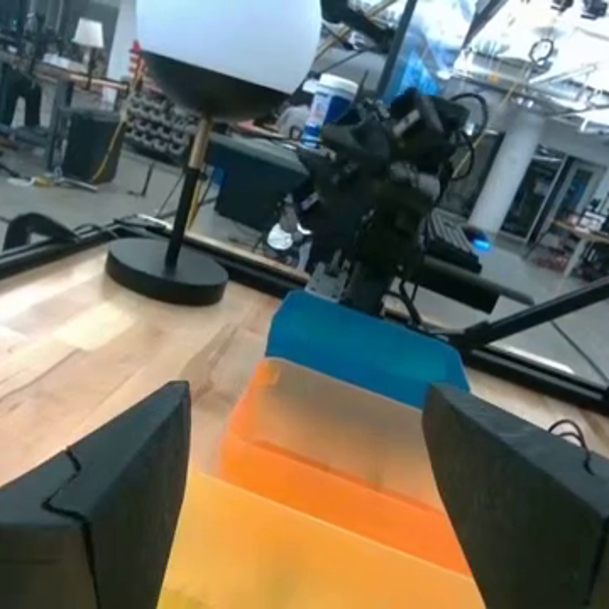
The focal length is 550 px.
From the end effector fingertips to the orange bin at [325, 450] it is 26.8 cm.
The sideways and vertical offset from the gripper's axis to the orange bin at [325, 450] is 3.3 cm to the right and 15.7 cm down.
